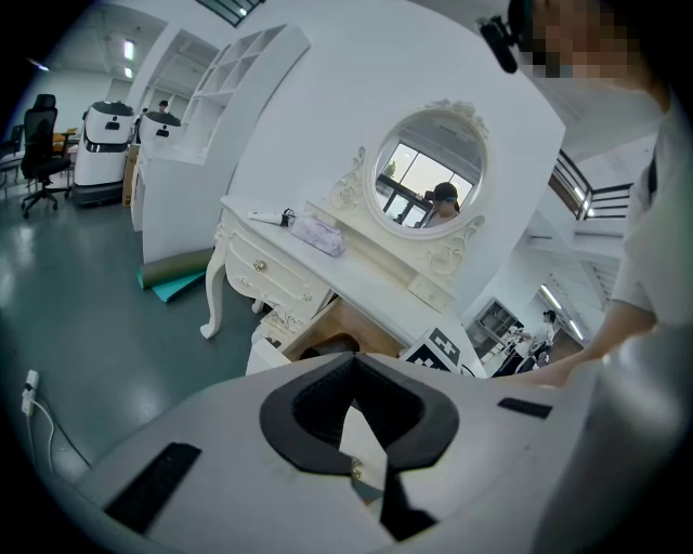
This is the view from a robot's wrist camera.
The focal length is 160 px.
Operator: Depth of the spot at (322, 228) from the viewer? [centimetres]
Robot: 44.0 cm
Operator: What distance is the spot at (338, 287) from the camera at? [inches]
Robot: 14.5 in
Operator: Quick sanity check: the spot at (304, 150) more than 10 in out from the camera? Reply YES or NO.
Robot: YES
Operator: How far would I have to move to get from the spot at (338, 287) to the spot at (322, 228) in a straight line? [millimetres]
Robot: 179 mm
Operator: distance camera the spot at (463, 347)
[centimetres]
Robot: 41.6 cm
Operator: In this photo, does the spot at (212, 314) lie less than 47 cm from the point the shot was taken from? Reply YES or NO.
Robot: NO
